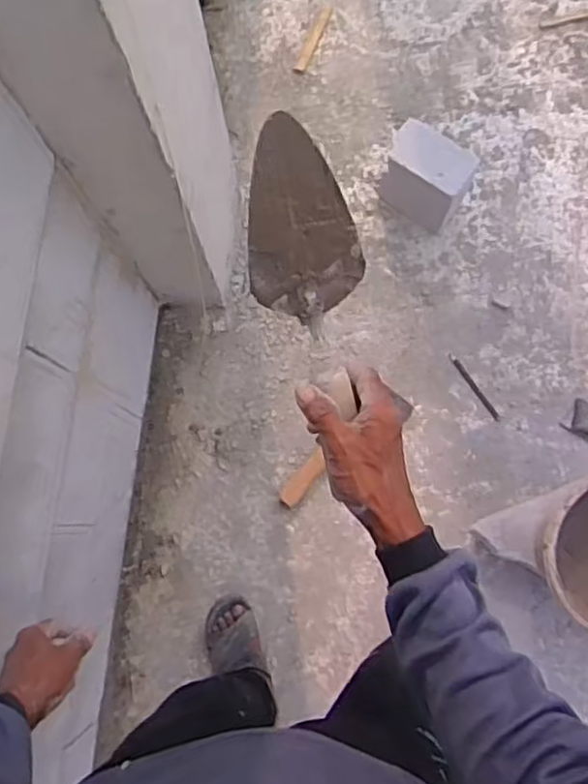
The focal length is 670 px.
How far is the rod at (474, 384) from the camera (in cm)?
145.7
